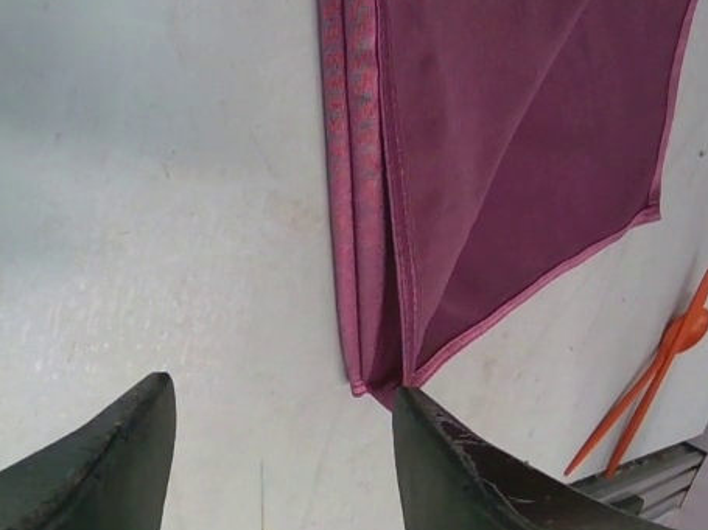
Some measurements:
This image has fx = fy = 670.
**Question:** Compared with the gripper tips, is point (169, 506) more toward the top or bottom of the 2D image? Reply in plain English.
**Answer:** Point (169, 506) is nearer the bottom of the 2D image than the gripper tips.

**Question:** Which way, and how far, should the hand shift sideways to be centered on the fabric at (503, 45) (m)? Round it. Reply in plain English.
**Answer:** Close to 0.08 metres to the right.

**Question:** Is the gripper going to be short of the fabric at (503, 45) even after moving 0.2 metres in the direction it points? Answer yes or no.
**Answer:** no

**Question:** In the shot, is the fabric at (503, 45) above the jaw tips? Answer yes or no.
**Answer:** Yes.

